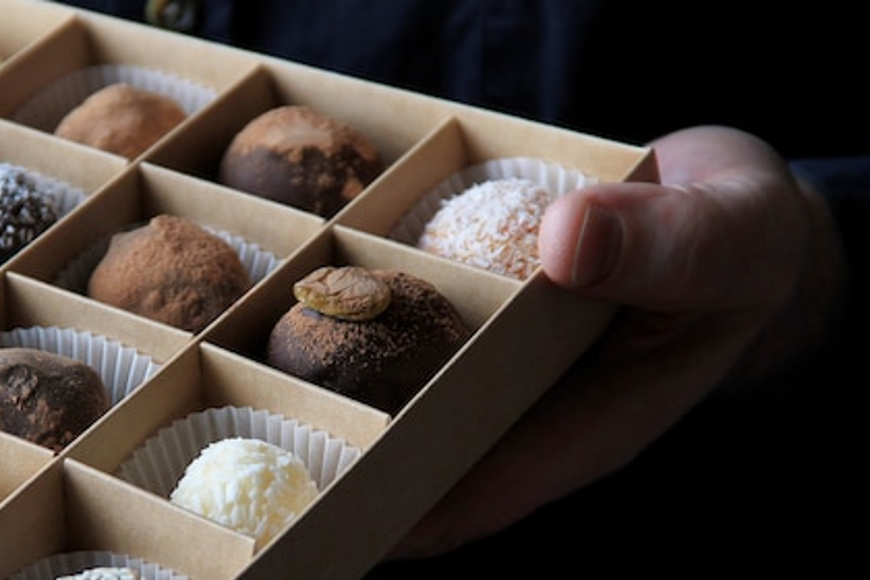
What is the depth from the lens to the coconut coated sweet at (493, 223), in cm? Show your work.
Edges: (421, 233), (540, 268)
Physical size across the line of sight: about 2.5 cm
Apparent size = sqrt((540 - 421)^2 + (268 - 233)^2) = 124 px
Focal length: about 2750 px
Distance = focal length * physical size / apparent size = 2750 * 2.5 / 124 = 55.4 cm
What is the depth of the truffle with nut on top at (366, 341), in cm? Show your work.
Edges: (293, 286), (457, 352)
Physical size across the line of sight: about 3.4 cm
Apparent size = sqrt((457 - 293)^2 + (352 - 286)^2) = 177 px
Distance = focal length * physical size / apparent size = 2750 * 3.4 / 177 = 52.8 cm
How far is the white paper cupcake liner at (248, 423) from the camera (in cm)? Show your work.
Edges: (120, 465), (361, 453)
Physical size across the line of sight: about 4.6 cm
Apparent size = sqrt((361 - 120)^2 + (465 - 453)^2) = 241 px
Distance = focal length * physical size / apparent size = 2750 * 4.6 / 241 = 52.5 cm
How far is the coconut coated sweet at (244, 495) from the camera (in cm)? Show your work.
Edges: (193, 458), (299, 518)
Physical size across the line of sight: about 2.2 cm
Apparent size = sqrt((299 - 193)^2 + (518 - 458)^2) = 122 px
Distance = focal length * physical size / apparent size = 2750 * 2.2 / 122 = 49.6 cm
